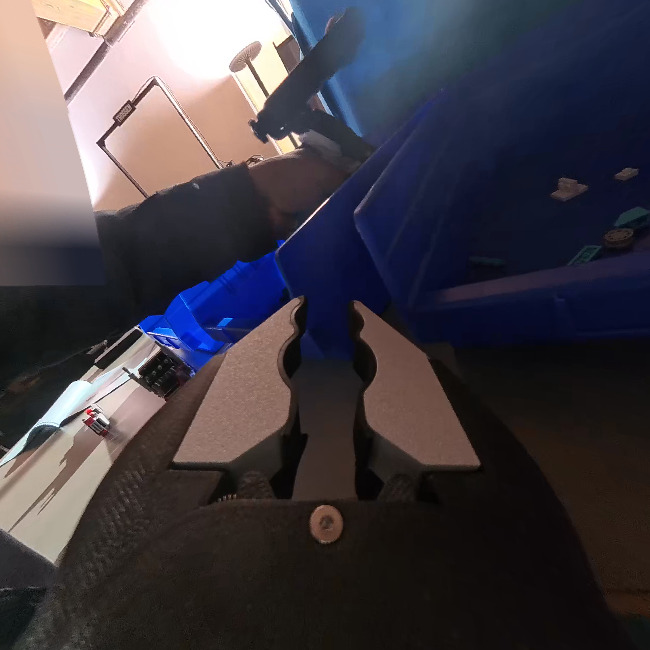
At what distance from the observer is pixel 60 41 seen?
308.4 cm

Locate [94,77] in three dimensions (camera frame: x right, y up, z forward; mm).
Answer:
(-2570, 2755, 3253)

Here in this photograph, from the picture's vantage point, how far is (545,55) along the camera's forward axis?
250mm

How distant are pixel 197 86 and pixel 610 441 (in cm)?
446.1

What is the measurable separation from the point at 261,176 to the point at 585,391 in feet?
0.974

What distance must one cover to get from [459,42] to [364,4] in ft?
0.357

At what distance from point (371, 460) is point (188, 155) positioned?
14.306 feet

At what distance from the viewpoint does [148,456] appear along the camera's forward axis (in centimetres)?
6.4

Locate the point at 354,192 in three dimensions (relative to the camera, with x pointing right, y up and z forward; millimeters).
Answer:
(21, 90, 197)

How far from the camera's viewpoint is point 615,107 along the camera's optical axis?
9.76 inches

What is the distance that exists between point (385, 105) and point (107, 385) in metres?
0.677

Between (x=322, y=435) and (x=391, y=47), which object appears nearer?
(x=322, y=435)

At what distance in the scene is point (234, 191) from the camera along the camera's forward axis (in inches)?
11.11

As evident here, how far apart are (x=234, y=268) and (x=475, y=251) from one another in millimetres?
265

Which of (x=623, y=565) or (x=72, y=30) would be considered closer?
(x=623, y=565)

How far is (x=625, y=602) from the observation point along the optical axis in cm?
7.9

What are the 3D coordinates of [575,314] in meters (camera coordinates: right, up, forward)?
(0.095, 0.004, 0.107)

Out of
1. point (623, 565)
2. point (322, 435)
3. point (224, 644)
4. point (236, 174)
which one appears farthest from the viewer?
point (236, 174)

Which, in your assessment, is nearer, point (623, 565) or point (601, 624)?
point (601, 624)

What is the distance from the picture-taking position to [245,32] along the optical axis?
3.028 m

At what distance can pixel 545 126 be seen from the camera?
0.276 metres

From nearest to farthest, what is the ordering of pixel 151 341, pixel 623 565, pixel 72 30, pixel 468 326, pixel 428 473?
pixel 428 473 → pixel 623 565 → pixel 468 326 → pixel 151 341 → pixel 72 30

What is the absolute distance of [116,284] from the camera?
0.922ft
